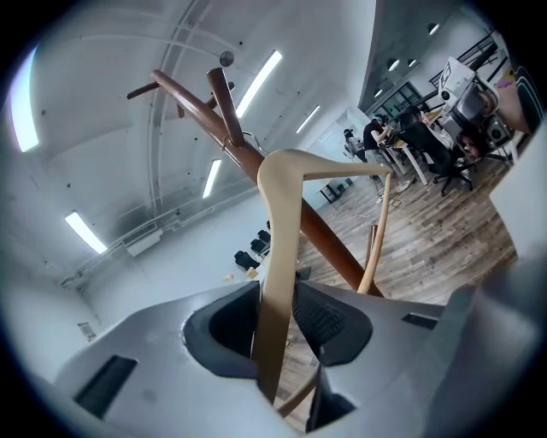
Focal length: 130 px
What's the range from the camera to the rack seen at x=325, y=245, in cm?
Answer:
16.4
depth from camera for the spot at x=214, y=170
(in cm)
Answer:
260.6
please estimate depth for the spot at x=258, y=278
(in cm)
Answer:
164.6
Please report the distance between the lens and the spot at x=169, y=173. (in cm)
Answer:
249.0
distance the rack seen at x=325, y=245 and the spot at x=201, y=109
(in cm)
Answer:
27.9
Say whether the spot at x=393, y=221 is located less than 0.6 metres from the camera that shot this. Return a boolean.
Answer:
false
